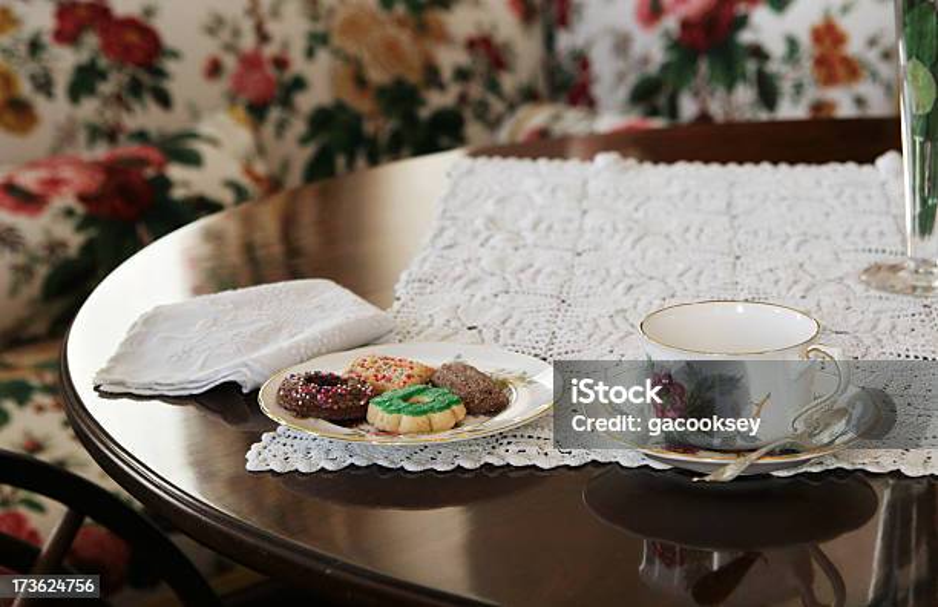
| camera-nearest of the teacup saucer and the white plate with gold trim near (432, 354) | teacup saucer |
| the white teacup or the folded napkin near (239, 337) farther away | folded napkin |
| the white teacup physical width (centimeters) | 8.0 |
| deeper of the white lace table runner and the plate of cookies near (411, 394) | white lace table runner |
| true length of the plate of cookies near (411, 394) (centimeters) | 15.6 |
| the folded napkin near (239, 337)–the white plate with gold trim near (432, 354) distance (centimeters) | 11.7 |
